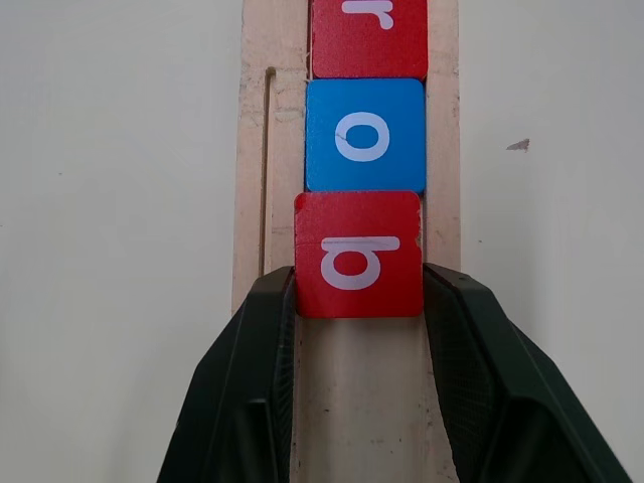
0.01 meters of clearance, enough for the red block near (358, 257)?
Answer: No
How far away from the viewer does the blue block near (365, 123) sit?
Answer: Approx. 0.106 meters
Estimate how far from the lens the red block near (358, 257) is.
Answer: Approx. 0.094 meters
